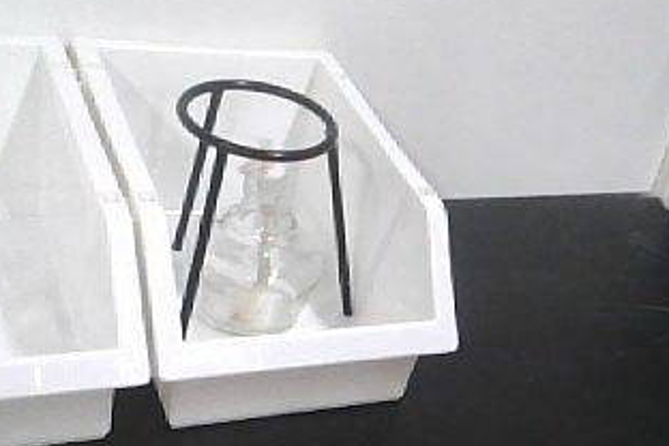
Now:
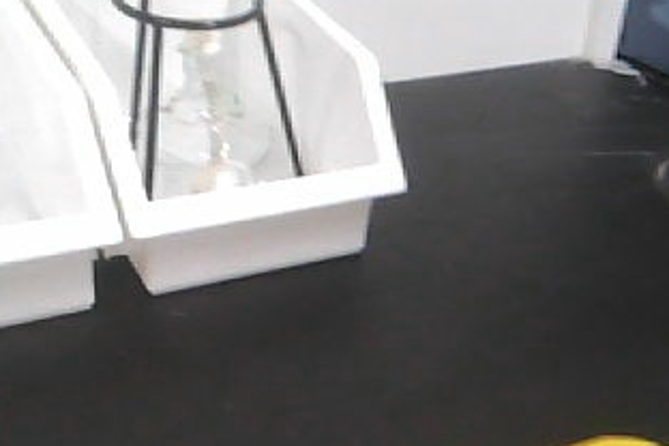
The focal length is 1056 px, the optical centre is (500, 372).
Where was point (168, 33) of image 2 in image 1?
[231, 157]
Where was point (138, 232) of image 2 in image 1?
[167, 374]
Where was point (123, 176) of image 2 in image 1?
[160, 309]
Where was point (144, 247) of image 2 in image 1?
[172, 386]
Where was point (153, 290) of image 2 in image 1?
[174, 423]
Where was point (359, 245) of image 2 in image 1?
[398, 393]
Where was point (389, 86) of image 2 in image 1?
[450, 204]
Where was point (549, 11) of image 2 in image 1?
[626, 146]
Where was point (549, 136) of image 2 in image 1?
[610, 281]
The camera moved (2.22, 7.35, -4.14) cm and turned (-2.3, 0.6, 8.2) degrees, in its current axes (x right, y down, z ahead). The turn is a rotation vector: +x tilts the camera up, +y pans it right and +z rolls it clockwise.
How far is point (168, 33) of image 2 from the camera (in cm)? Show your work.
In image 1: (231, 157)
Lens distortion: small
Corrected for the turn = (231, 157) rotated by (2.3, -0.6, -8.2) degrees = (186, 154)
Disparity in y = 154 - 33 = 121 px
Pixels from centre = 154 - 372 = -218 px
Depth = (focal length * move down - pixels from centre * move ahead) / disparity = (1056 * 7.35 - (-218) * (-4.14)) / 121 = (7761.6 - 902.52) / 121 = 6859.08 / 121 = 56.7 cm
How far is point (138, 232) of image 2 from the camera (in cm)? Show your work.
In image 1: (167, 374)
Lens distortion: small
Corrected for the turn = (167, 374) rotated by (2.3, -0.6, -8.2) degrees = (156, 380)
Disparity in y = 380 - 232 = 148 px
Pixels from centre = 380 - 372 = 8 px
Depth = (focal length * move down - pixels from centre * move ahead) / disparity = (1056 * 7.35 - 8 * (-4.14)) / 148 = (7761.6 - (-33.12)) / 148 = 7794.72 / 148 = 52.7 cm
